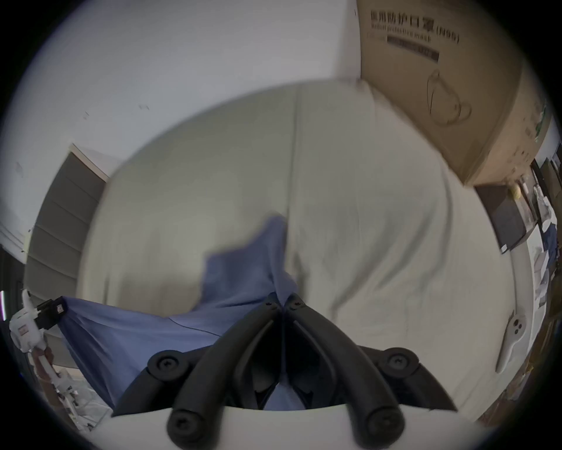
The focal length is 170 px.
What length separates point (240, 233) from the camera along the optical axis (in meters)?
0.26

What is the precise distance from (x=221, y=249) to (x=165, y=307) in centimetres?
15.6

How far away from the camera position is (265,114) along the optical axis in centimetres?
39.8

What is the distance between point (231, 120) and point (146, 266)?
0.46m

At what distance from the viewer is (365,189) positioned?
24.1 cm

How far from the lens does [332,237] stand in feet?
0.73

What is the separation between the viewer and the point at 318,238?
22.6cm

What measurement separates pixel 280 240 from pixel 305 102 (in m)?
0.41

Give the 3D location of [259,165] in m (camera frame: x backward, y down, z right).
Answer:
(-0.309, -0.117, -0.042)

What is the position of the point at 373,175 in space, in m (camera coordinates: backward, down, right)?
(-0.249, -0.085, 0.158)

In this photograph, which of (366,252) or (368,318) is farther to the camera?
(366,252)

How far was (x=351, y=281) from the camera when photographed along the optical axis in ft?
0.63

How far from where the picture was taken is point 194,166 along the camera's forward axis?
1.194ft

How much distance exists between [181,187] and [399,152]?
484 mm

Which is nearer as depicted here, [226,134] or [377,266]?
[377,266]

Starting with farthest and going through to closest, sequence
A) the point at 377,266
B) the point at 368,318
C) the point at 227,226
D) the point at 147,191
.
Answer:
the point at 147,191, the point at 227,226, the point at 377,266, the point at 368,318

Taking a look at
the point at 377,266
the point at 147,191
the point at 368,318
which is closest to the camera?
the point at 368,318

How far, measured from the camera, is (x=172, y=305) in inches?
8.92

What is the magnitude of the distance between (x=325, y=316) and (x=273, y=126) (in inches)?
15.80

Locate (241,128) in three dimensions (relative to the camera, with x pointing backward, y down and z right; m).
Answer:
(-0.389, -0.257, -0.104)

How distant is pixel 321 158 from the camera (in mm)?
285

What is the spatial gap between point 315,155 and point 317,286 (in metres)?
0.23

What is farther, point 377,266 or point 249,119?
point 249,119
